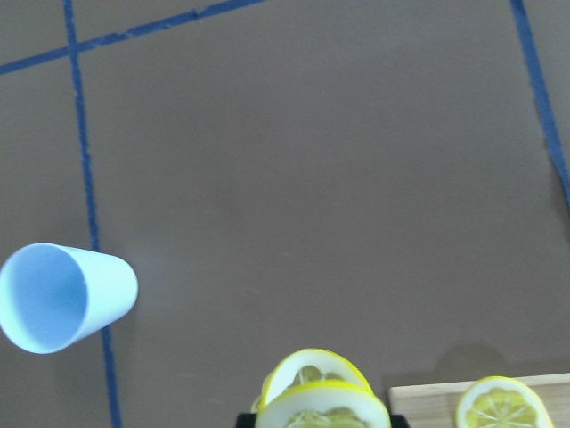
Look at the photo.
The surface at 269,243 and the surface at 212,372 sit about twelve centimetres from each other.
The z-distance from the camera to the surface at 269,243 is thirty-five centimetres.
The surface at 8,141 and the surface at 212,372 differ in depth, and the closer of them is the surface at 212,372.
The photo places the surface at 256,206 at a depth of thirty-five centimetres.
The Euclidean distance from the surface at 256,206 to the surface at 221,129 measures eight centimetres.
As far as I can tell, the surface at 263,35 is thirty-seven centimetres from the camera.
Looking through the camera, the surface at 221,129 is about thirty-seven centimetres away.
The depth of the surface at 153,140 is thirty-eight centimetres.
